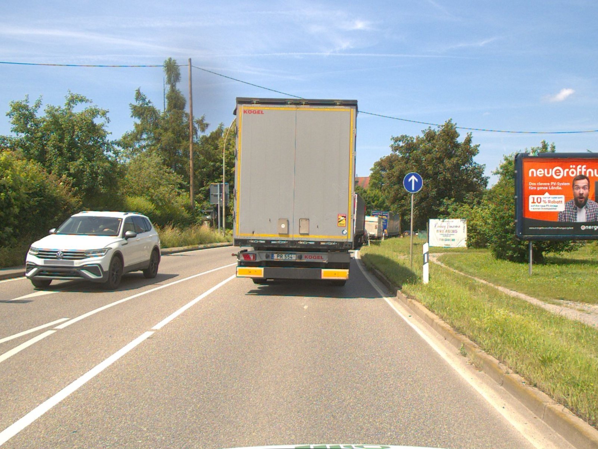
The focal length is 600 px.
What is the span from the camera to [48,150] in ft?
77.2

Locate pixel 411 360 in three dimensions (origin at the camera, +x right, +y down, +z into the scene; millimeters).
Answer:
(1277, 1465, 6818)

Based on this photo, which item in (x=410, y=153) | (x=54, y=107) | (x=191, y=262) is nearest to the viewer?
(x=191, y=262)

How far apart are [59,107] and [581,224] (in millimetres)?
21310

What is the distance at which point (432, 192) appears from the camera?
42688 millimetres

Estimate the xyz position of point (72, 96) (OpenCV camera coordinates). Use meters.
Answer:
(-9.70, -5.23, 26.05)

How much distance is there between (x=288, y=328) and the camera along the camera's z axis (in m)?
8.89

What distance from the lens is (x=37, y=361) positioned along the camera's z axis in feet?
21.8

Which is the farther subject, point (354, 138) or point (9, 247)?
point (9, 247)

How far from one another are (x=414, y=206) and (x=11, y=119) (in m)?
28.3

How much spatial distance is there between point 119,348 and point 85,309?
335 centimetres

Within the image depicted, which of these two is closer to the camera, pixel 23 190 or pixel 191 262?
pixel 23 190

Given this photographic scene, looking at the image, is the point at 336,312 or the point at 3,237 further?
the point at 3,237

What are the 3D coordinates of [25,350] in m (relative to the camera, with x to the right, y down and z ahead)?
(-3.17, 1.39, 7.09)

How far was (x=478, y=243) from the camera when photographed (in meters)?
38.2

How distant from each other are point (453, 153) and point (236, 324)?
38.2 metres

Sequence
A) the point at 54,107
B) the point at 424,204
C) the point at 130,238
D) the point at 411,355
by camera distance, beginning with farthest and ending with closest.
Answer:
the point at 424,204 → the point at 54,107 → the point at 130,238 → the point at 411,355

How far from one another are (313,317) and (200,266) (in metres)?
11.4

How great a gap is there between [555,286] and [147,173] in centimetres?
2361

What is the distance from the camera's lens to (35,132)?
25012mm

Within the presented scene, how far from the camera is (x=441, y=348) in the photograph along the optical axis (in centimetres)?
760

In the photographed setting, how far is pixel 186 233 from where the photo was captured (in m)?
35.1

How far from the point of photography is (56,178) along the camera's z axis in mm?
23698
